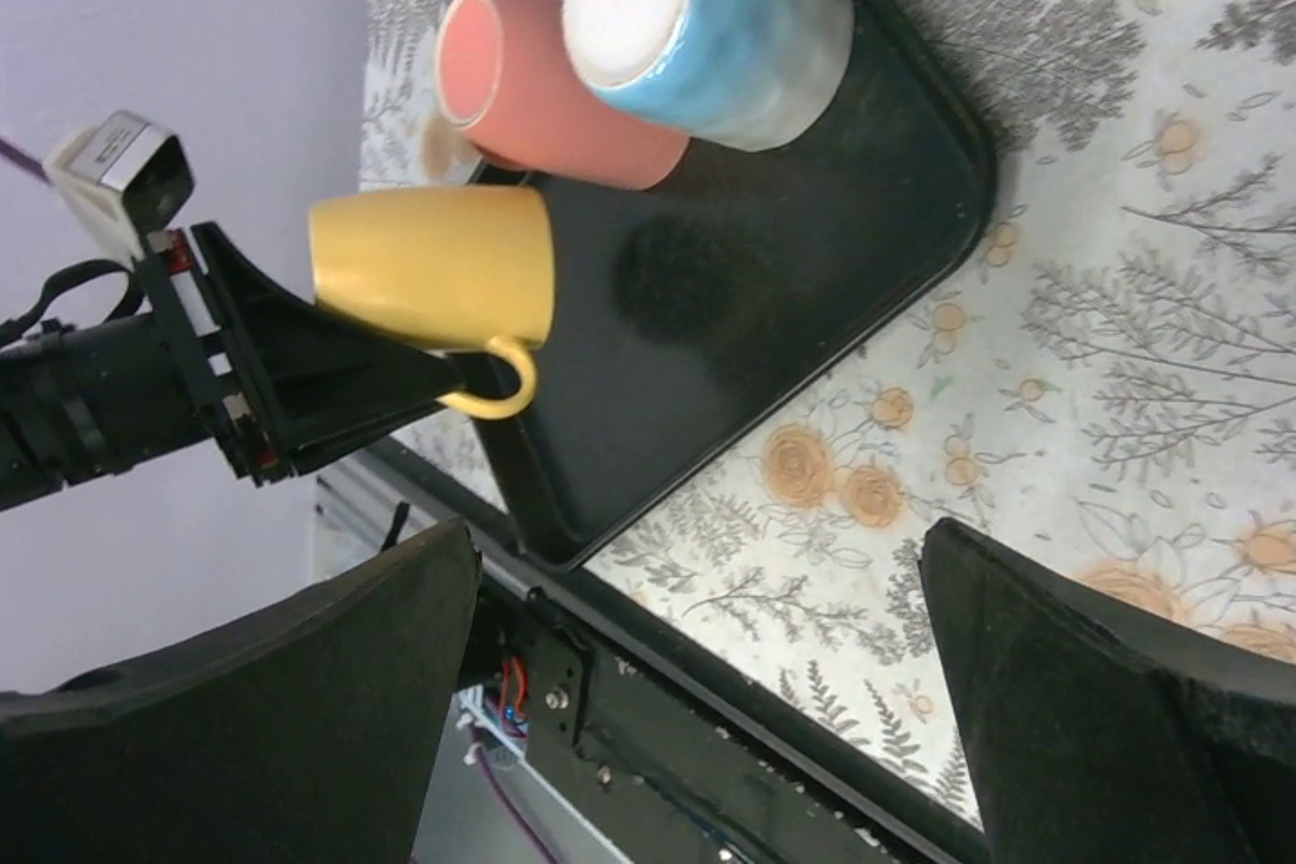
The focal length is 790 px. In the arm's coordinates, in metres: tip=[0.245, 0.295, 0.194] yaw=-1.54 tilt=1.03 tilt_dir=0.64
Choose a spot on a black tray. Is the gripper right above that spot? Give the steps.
Black tray: at (735, 274)
Spot straight below the gripper: (1059, 448)
Gap right in the image ~ -0.152 m
Gap up in the image ~ 0.074 m
Image right, in the arm's axes = (cos(yaw), sin(yaw)) = (cos(-1.54), sin(-1.54)) = (0.031, -1.000)
Image up, in the arm's axes = (-sin(yaw), cos(yaw)) = (1.000, 0.031)
Move = gap right * image right + gap up * image up = -0.152 * (0.031, -1.000) + 0.074 * (1.000, 0.031) = (0.069, 0.154) m
New position = tip + move = (0.245, 0.295) + (0.069, 0.154) = (0.314, 0.449) m
Length of the move = sqrt(0.069**2 + 0.154**2) = 0.169 m
Lined up (within 0.02 m)? 0.169 >= 0.02, so no
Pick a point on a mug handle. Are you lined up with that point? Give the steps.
Mug handle: at (488, 410)
Spot straight below the gripper: (1059, 448)
Gap right in the image ~ -0.222 m
Gap up in the image ~ 0.011 m
Image right, in the arm's axes = (cos(yaw), sin(yaw)) = (cos(-1.54), sin(-1.54)) = (0.031, -1.000)
Image up, in the arm's axes = (-sin(yaw), cos(yaw)) = (1.000, 0.031)
Move = gap right * image right + gap up * image up = -0.222 * (0.031, -1.000) + 0.011 * (1.000, 0.031) = (0.004, 0.222) m
New position = tip + move = (0.245, 0.295) + (0.004, 0.222) = (0.249, 0.517) m
Length of the move = sqrt(0.004**2 + 0.222**2) = 0.222 m
Lined up (within 0.02 m)? 0.222 >= 0.02, so no
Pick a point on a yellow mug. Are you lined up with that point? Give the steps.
Yellow mug: at (430, 256)
Spot straight below the gripper: (1059, 448)
Gap right in the image ~ -0.219 m
Gap up in the image ~ 0.079 m
Image right, in the arm's axes = (cos(yaw), sin(yaw)) = (cos(-1.54), sin(-1.54)) = (0.031, -1.000)
Image up, in the arm's axes = (-sin(yaw), cos(yaw)) = (1.000, 0.031)
Move = gap right * image right + gap up * image up = -0.219 * (0.031, -1.000) + 0.079 * (1.000, 0.031) = (0.072, 0.221) m
New position = tip + move = (0.245, 0.295) + (0.072, 0.221) = (0.317, 0.516) m
Length of the move = sqrt(0.072**2 + 0.221**2) = 0.232 m
Lined up (within 0.02 m)? 0.232 >= 0.02, so no
